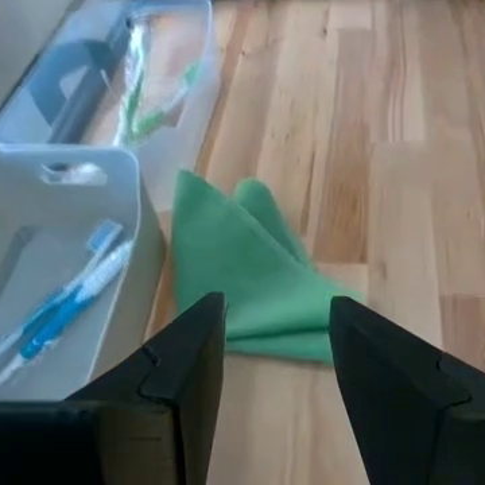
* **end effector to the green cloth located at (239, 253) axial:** 18.6 centimetres
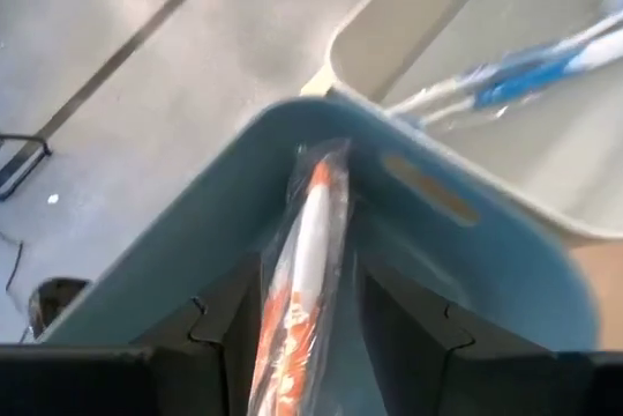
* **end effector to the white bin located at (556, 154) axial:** 10.2 centimetres
